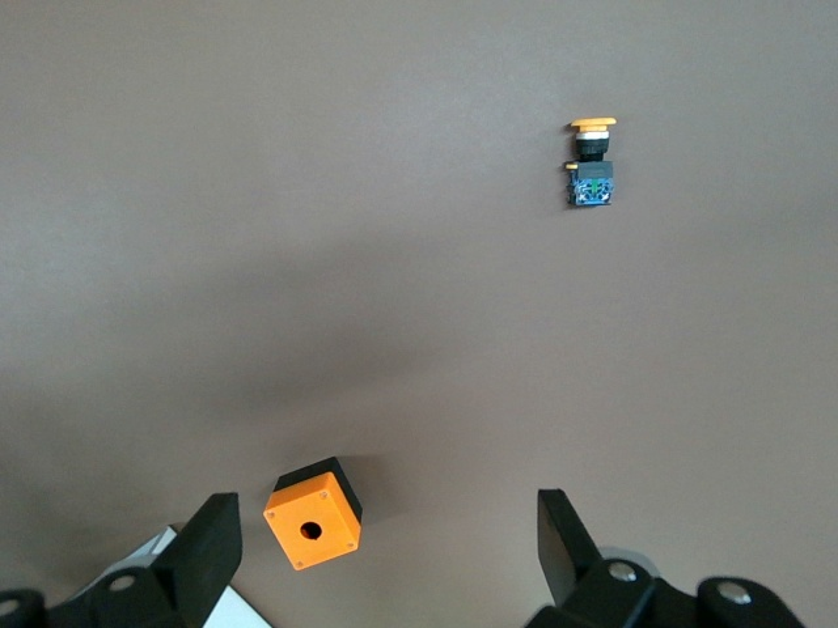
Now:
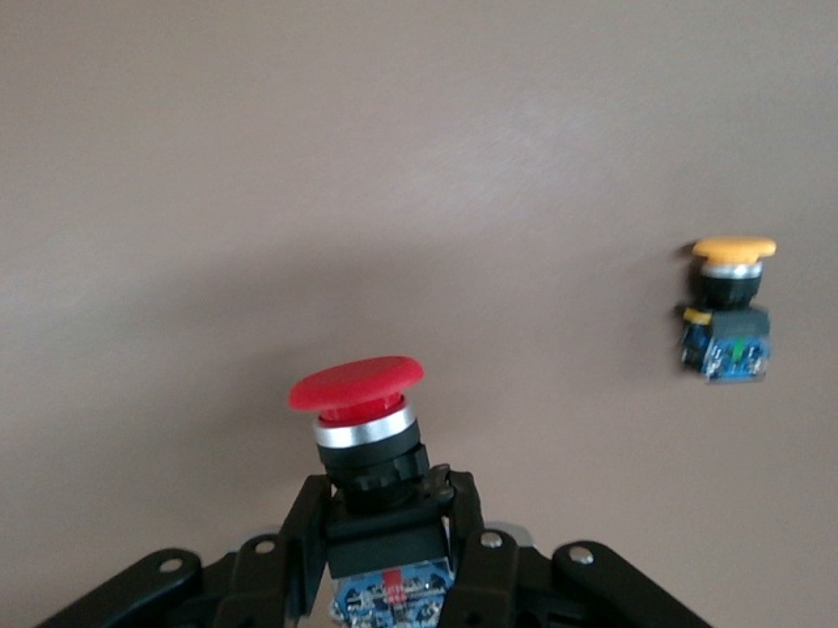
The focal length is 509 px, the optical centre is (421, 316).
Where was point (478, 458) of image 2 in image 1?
[440, 262]
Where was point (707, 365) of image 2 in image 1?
[576, 197]
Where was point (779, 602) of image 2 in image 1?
[633, 364]
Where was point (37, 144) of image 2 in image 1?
[172, 57]
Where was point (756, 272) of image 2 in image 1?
[605, 137]
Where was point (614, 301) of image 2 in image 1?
[524, 160]
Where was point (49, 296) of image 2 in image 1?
[177, 154]
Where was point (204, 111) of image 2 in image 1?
[273, 36]
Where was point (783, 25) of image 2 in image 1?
out of view
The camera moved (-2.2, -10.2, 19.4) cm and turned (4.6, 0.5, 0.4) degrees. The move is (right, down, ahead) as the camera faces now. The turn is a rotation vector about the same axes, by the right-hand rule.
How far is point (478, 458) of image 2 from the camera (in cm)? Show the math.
Match in image 1: (440, 262)
Lens distortion: small
Without the rotation = (440, 262) rotated by (-4.6, -0.5, -0.4) degrees = (435, 303)
Shift in y = 303 − 458 = -155 px
Pixels from centre = 303 − 316 = -13 px
Depth = (focal length × move down − pixels from centre × move ahead) / shift = (509 × (-10.2) − (-13) × 19.4) / (-155) = (-5191.8 − (-252.2)) / (-155) = -4939.6 / (-155) = 31.9 cm
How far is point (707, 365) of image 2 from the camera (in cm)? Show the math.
Match in image 1: (576, 197)
Lens distortion: small
Without the rotation = (576, 197) rotated by (-4.6, -0.5, -0.4) degrees = (568, 239)
Shift in x = 568 − 707 = -139 px
Pixels from centre = 568 − 421 = 147 px
Depth = (focal length × move right − pixels from centre × move ahead) / shift = (509 × (-2.2) − 147 × 19.4) / (-139) = (-1119.8 − 2851.8) / (-139) = -3971.6 / (-139) = 28.6 cm
